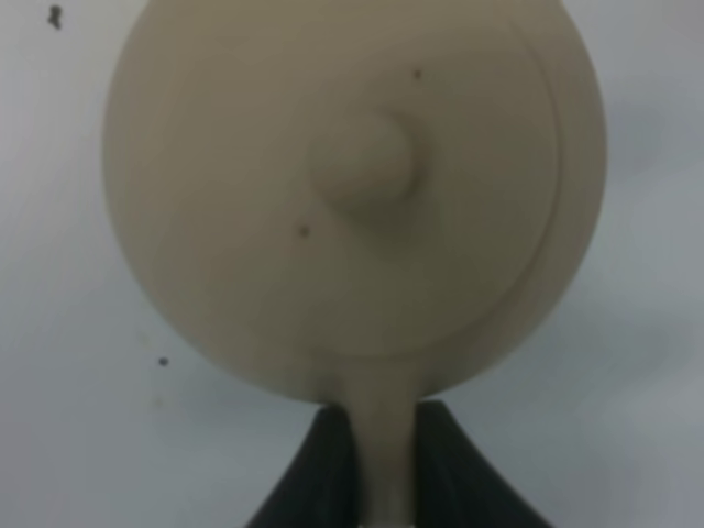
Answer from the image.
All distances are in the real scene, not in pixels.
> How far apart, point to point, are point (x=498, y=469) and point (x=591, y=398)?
Roughly 1.7 in
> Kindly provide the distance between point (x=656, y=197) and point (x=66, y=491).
Roughly 8.7 in
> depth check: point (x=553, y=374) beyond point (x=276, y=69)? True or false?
True
